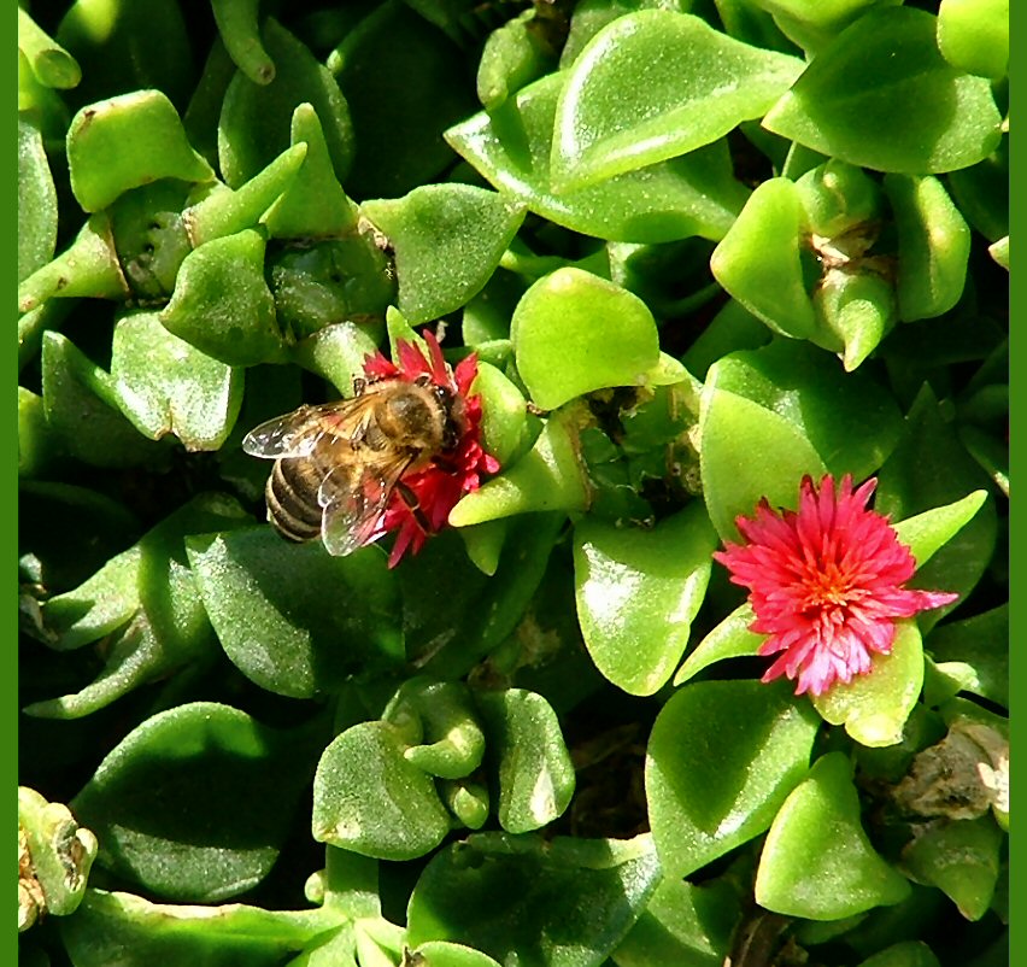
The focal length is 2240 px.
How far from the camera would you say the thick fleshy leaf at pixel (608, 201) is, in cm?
13.7 cm
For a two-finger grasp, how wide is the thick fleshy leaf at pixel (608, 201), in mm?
10 mm
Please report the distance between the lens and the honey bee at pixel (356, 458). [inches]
5.2 in
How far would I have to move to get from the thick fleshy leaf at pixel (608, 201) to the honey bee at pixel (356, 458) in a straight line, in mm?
22 mm
